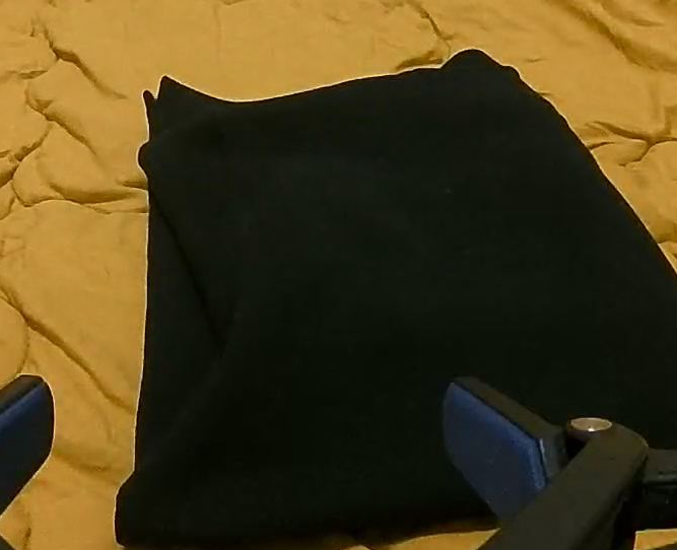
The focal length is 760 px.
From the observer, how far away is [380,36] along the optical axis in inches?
25.02

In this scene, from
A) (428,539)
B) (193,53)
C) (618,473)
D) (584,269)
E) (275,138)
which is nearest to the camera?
(618,473)

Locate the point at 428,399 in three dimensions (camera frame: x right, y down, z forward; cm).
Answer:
(3.5, 4.8, 28.8)

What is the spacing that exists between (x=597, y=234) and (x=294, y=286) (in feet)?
0.53

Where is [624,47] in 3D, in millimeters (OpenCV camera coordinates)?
(253, -190, 604)

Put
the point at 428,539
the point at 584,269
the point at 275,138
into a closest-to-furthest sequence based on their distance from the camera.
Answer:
the point at 428,539, the point at 584,269, the point at 275,138

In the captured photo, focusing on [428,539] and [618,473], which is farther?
[428,539]

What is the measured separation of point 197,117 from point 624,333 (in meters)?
0.26

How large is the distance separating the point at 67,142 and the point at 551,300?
32.8 centimetres

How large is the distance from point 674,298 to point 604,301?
0.123ft

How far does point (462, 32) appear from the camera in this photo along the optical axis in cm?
64.4

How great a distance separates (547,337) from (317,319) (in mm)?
100

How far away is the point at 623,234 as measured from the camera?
14.44 inches

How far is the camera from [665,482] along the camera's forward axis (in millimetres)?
96

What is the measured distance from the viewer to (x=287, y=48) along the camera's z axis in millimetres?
606

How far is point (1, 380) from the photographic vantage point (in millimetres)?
304

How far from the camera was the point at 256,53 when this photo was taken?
1.963ft

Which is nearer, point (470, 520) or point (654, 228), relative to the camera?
point (470, 520)

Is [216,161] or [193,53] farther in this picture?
[193,53]

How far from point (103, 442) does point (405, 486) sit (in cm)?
11.9

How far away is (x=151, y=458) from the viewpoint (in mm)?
249

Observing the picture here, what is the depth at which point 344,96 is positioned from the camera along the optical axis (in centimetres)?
45.0

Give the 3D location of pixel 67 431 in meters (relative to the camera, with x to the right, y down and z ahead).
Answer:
(-0.107, 0.065, 0.286)
